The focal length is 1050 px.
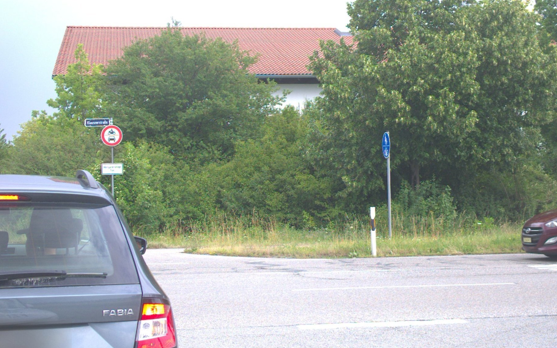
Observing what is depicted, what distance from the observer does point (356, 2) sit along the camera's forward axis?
32.4 metres

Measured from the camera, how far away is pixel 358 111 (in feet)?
96.9

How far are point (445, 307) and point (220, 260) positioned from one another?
10.0 m

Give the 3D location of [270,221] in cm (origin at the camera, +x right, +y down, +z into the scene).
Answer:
(-26, 148, 3260)

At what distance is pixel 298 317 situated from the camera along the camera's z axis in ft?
35.9

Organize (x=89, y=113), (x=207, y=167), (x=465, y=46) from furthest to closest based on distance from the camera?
(x=89, y=113) → (x=207, y=167) → (x=465, y=46)

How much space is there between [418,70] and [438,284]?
48.3 feet

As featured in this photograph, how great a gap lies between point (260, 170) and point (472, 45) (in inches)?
327

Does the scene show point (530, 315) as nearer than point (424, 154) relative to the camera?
Yes

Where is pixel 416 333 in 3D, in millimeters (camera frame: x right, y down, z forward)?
(1263, 1448, 9573)

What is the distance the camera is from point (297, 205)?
1270 inches

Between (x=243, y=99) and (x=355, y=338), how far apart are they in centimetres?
2684

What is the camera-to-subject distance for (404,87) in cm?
2972

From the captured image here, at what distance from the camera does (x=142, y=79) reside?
36906 mm

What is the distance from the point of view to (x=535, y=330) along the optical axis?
9.68 m

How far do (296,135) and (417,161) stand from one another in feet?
19.9

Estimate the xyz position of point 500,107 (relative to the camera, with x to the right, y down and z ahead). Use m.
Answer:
(6.51, -1.94, 30.75)

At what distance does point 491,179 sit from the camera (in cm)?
3411

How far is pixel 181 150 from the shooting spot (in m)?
36.8

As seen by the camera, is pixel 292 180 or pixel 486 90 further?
pixel 292 180

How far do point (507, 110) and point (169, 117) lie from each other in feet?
41.2

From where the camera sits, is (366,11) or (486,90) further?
(366,11)

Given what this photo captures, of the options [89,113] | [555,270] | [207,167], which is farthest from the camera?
[89,113]
